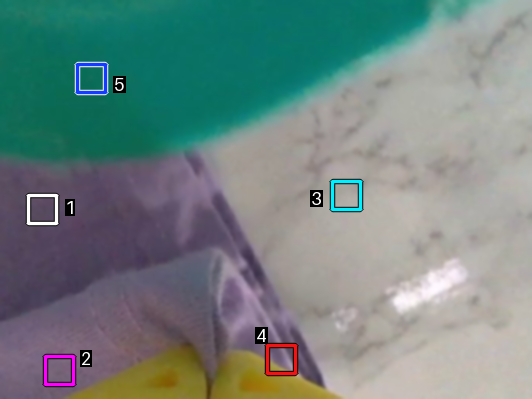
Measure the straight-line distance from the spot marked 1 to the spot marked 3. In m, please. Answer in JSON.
{"estimate_m": 0.079}
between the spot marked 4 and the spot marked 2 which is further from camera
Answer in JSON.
{"estimate": "spot marked 4"}
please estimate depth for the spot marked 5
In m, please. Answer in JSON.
{"estimate_m": 0.146}
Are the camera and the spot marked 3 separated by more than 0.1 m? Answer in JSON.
{"estimate": true}
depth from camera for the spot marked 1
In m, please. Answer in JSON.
{"estimate_m": 0.155}
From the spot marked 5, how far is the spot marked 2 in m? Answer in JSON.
{"estimate_m": 0.070}
